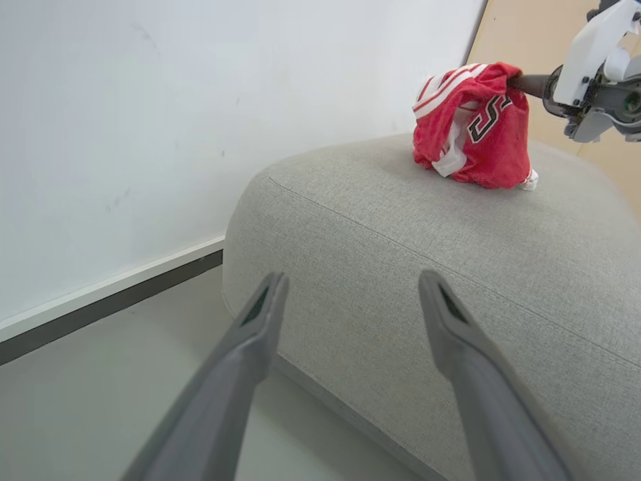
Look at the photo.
So how far away from us is the red garment seen at <471, 126> in this picture?
=> 36.3 centimetres
The dark baseboard seen at <55, 331> and the spot at <546, 286>: distance?
=> 66.4 centimetres
I want to know how far the dark baseboard seen at <55, 331> is from the camera.
=> 51.3 centimetres
What's the z-distance of the seat seen at <452, 254> from the camera?
=> 31.1 centimetres
Which of the spot at <597, 385> or the spot at <127, 39> is the shorter distance from the camera?
=> The spot at <597, 385>
